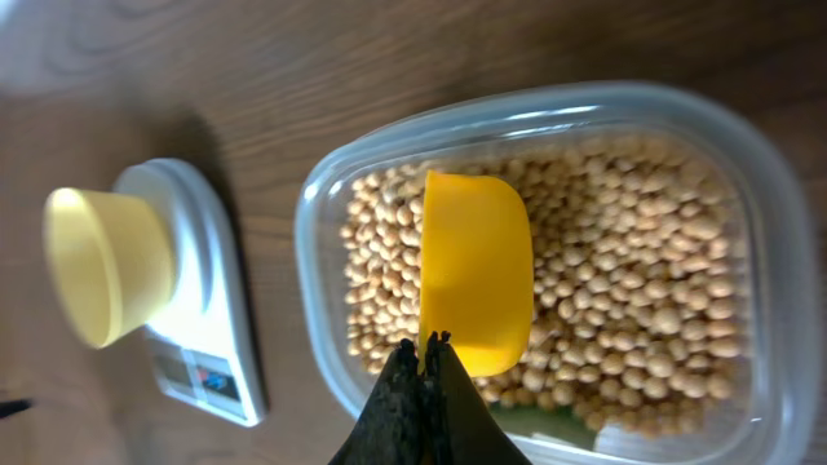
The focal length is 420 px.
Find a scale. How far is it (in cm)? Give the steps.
Position in the image: (204, 368)
Edges: (162, 159), (217, 415)
Size in the image = √((217 - 162)² + (415 - 159)²) = 262 px
Physical size ≈ 22.1 cm
Distance = focal length × physical size / size in the image = 420 × 22.1 / 262 = 35.4 cm
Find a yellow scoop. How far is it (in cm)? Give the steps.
Position in the image: (478, 266)
Edges: (421, 272), (531, 276)
Size in the image = √((531 - 421)² + (276 - 272)²) = 110 px
Physical size ≈ 3.2 cm
Distance = focal length × physical size / size in the image = 420 × 3.2 / 110 = 12.2 cm
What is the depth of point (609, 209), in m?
0.126
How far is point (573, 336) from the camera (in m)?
0.141
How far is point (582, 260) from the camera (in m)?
0.134
